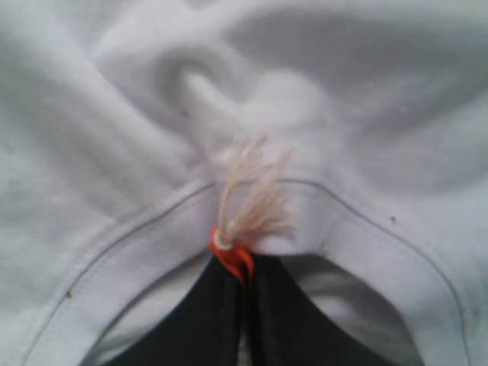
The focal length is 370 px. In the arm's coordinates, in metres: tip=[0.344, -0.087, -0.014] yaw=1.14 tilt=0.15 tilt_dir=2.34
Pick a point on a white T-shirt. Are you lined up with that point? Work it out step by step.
White T-shirt: pixel (127, 95)
Going straight down, the gripper lands at: (246, 255)
Error right in the image ≈ -0.038 m
Error up in the image ≈ 0.053 m
Image right, in the arm's axes = (cos(yaw), sin(yaw)) = (cos(1.14), sin(1.14)) = (0.418, 0.909)
Image up, in the arm's axes = (-sin(yaw), cos(yaw)) = (-0.909, 0.418)
Move = error right × image right + error up × image up = -0.038 × (0.418, 0.909) + 0.053 × (-0.909, 0.418) = (-0.064, -0.012) m
Target = tip + move = (0.344, -0.087) + (-0.064, -0.012) = (0.280, -0.099) m
Length of the move = √((-0.064)² + (-0.012)²) = 0.065 m
Lined up (within 0.02 m)? 0.065 ≥ 0.02, so no
